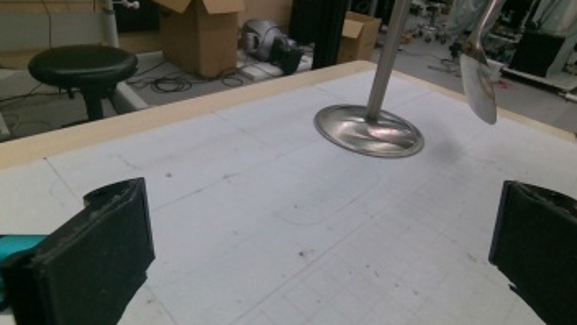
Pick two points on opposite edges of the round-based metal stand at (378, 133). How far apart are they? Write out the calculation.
True size ≈ 14.7 cm
Edges: (315, 118), (423, 145)
Size in pixels = sqrt((423 - 315)^2 + (145 - 118)^2) = 111 px
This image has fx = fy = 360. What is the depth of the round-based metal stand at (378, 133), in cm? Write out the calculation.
Distance from the camera = focal length * true size / size in pixels = 360 * 14.7 / 111 = 47.7 cm
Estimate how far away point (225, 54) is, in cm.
233.3
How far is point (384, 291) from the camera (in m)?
0.26
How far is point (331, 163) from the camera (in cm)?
40.3
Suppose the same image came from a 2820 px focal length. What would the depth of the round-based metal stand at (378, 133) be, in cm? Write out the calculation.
Distance from the camera = focal length * true size / size in pixels = 2820 * 14.7 / 111 = 373.5 cm
